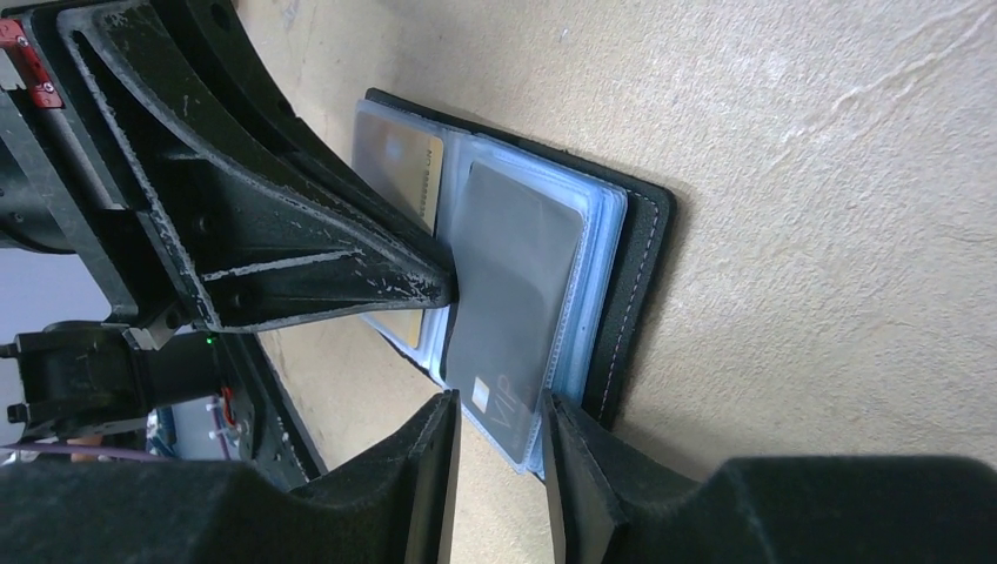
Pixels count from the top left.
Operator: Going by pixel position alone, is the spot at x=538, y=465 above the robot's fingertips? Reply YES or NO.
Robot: NO
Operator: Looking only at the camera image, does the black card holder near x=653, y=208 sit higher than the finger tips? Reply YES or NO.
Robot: YES
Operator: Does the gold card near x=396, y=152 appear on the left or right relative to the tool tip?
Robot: left
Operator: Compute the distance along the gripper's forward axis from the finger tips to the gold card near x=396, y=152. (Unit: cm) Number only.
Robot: 9.1
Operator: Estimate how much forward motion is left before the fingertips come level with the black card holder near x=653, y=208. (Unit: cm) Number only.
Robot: 1.3
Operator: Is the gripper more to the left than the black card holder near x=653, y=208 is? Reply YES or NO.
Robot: YES
